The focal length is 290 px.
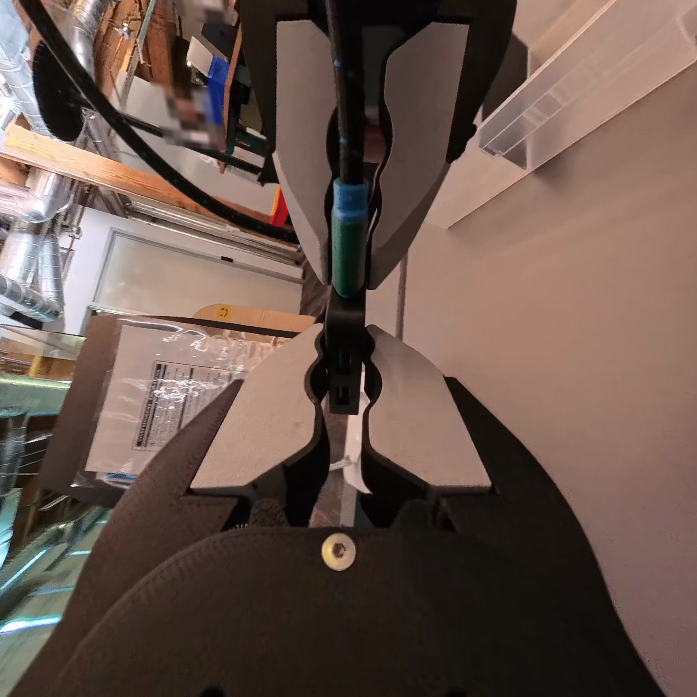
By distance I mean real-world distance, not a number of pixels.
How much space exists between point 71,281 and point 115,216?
93.0cm

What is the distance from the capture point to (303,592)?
45 millimetres

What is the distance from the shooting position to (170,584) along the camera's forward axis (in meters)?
0.046

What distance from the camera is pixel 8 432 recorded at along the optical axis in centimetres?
308.8

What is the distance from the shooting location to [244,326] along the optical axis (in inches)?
18.30

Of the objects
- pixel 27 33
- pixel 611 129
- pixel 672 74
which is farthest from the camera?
pixel 27 33

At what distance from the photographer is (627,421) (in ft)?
0.730

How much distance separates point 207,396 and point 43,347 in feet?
11.178

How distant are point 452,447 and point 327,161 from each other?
110 mm

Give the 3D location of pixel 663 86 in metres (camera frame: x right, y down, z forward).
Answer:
(0.261, -0.217, 0.243)

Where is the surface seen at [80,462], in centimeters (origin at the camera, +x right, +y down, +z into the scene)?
(-36.2, 15.4, 39.5)

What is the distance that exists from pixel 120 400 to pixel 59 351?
142.40 inches

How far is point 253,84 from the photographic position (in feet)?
0.359

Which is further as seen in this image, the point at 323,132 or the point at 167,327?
the point at 167,327

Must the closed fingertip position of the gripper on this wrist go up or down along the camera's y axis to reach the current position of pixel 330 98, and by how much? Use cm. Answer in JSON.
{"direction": "up", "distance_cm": 8.3}

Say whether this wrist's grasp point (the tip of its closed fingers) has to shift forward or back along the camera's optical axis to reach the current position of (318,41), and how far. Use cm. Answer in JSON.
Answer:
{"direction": "back", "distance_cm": 4.0}

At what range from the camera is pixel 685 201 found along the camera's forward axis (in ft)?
0.712

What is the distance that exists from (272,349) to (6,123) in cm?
310.4

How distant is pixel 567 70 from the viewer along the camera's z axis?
0.230 metres

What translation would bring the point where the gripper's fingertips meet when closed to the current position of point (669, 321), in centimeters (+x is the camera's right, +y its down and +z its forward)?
(23.3, -1.1, 6.8)

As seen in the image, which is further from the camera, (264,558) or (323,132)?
(323,132)

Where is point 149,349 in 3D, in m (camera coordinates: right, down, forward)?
(-0.297, 0.001, 0.436)

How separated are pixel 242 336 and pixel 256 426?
408 mm

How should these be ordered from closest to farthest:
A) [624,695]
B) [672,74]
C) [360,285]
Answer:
[624,695]
[360,285]
[672,74]

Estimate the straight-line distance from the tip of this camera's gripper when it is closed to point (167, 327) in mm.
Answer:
407

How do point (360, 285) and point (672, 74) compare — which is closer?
point (360, 285)

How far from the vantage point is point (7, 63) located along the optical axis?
1.985 metres
